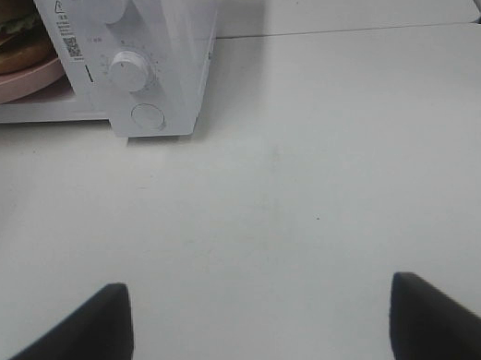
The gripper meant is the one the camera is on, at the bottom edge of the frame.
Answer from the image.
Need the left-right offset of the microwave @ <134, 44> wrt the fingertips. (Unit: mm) left by 111 millimetres
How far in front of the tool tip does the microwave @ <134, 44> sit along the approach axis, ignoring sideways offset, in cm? 37.0 centimetres
